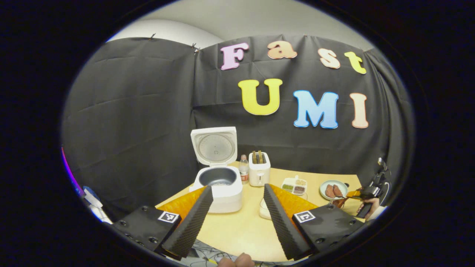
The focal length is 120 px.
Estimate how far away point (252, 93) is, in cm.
92.6
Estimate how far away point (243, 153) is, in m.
1.122
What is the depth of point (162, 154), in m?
0.897
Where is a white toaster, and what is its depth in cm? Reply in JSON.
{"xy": [259, 170], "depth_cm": 67.3}
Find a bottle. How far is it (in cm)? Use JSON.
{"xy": [243, 168], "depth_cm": 74.1}
